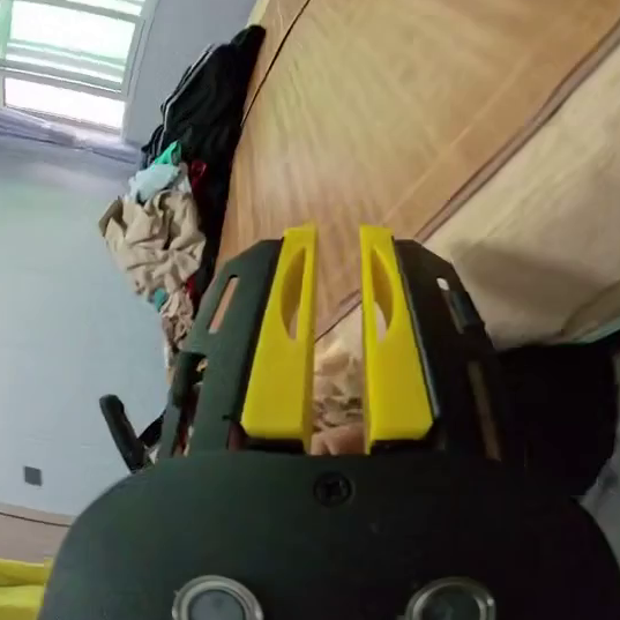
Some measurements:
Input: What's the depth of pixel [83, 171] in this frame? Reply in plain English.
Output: Pixel [83, 171] sits about 2.21 m away.
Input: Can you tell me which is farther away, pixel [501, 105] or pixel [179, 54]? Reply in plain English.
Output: Pixel [179, 54] sits farther back.
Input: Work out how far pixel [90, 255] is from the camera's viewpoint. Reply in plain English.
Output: 2.02 m or so.
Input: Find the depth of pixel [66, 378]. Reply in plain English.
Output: 1.68 m from the camera.
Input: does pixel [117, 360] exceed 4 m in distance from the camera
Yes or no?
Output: No
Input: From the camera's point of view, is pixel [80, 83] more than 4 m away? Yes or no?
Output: No
